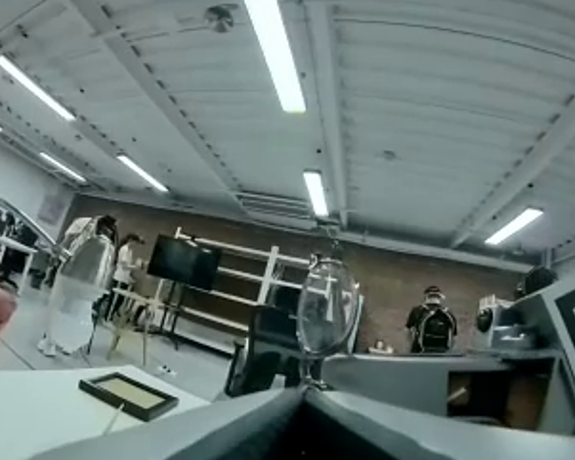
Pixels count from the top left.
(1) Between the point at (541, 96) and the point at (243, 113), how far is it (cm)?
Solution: around 278 cm
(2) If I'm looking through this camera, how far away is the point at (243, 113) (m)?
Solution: around 3.03 m
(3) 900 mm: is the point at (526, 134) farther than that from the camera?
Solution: yes
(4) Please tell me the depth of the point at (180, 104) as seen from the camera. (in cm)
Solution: around 310 cm
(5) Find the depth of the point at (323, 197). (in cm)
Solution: around 372 cm
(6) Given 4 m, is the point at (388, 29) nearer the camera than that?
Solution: yes
